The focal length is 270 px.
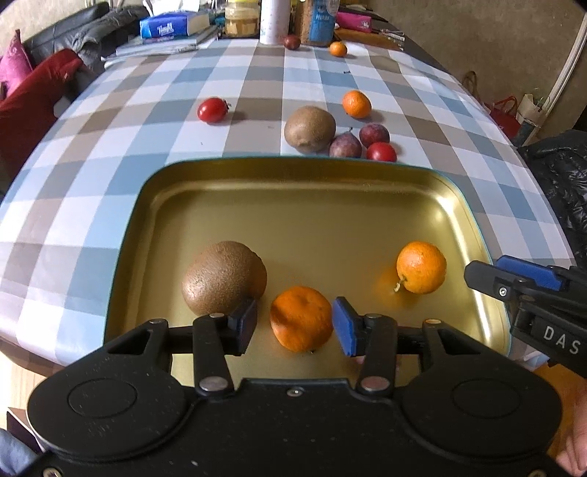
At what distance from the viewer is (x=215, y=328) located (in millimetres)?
89

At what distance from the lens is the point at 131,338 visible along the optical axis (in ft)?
0.257

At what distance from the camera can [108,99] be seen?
35.3 cm

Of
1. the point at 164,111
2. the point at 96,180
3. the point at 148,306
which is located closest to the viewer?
the point at 148,306

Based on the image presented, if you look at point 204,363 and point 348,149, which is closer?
point 204,363

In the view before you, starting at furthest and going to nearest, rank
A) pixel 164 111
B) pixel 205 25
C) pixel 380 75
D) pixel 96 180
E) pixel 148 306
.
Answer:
pixel 205 25, pixel 380 75, pixel 164 111, pixel 96 180, pixel 148 306

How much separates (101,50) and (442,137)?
0.951 metres

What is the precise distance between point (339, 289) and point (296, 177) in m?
0.114

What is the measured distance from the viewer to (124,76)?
403 mm

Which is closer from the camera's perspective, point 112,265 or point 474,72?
point 112,265

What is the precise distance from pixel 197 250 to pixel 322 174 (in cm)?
13.6

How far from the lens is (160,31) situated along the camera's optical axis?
0.477 meters

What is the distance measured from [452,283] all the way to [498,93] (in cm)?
234.0

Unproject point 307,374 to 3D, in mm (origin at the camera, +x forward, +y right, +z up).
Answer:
(176, 8, -95)

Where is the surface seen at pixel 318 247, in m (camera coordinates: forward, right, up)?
(0.232, 0.019, -0.006)

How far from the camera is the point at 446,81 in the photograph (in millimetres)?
528

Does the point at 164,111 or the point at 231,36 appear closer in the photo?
the point at 164,111

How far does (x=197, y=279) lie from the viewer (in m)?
0.157

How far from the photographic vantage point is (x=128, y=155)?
0.905 feet

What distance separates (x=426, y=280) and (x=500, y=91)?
2403 mm

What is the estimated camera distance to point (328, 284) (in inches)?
8.46

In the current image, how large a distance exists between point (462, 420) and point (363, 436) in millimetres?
23

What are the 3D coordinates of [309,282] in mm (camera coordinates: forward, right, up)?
(214, 10, -34)
